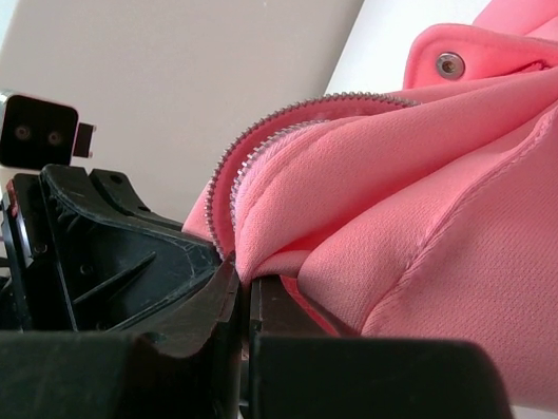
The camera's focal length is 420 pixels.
| closer to camera (the spot at pixel (85,255) vs the zipper teeth at (245,167)) | the zipper teeth at (245,167) |
| deeper object, the spot at pixel (520,96) vs the spot at pixel (166,298) | the spot at pixel (166,298) |
| closer to camera (the spot at pixel (84,373) vs the spot at pixel (527,396)) | the spot at pixel (84,373) |
| the spot at pixel (457,131)–the zipper teeth at (245,167) distance | 6.8 centimetres |
